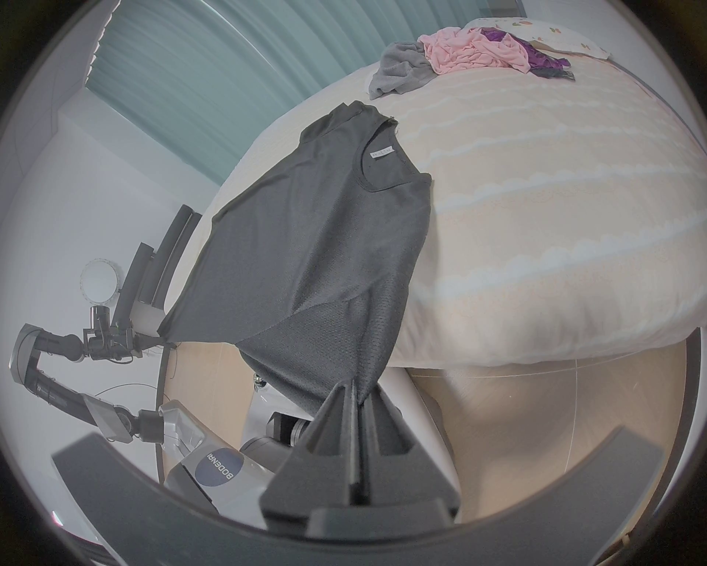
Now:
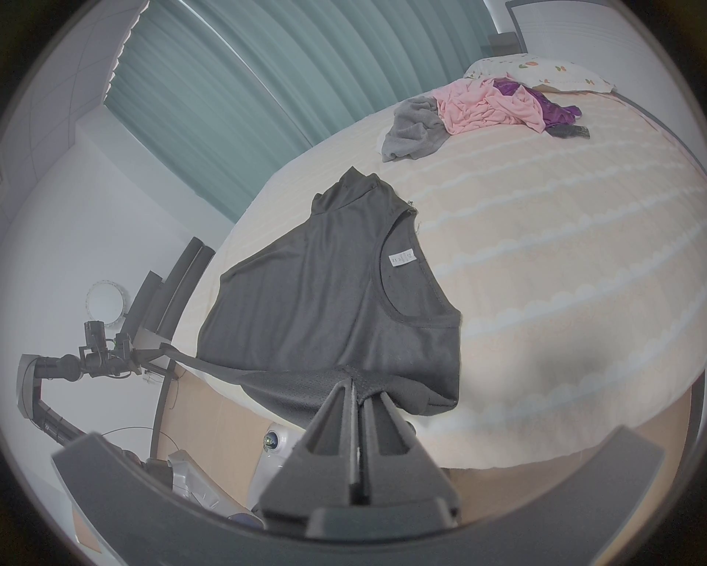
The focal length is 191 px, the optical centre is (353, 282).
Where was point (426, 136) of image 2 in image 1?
[412, 73]
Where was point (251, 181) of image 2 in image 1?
[240, 142]
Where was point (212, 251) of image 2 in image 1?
[200, 215]
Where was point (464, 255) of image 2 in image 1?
[441, 146]
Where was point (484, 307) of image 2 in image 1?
[461, 177]
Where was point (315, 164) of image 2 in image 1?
[305, 114]
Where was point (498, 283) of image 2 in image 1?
[473, 159]
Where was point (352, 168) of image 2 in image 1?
[341, 104]
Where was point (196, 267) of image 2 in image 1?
[186, 234]
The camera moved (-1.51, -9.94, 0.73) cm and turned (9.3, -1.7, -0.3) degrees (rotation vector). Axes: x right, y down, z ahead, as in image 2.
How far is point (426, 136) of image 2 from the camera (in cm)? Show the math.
Same point in image 1: (412, 73)
Lens distortion: too large to triangulate
Depth by eye ≈ 32.8 cm
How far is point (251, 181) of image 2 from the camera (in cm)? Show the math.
Same point in image 1: (240, 142)
Lens distortion: too large to triangulate
Depth by eye ≈ 182.5 cm
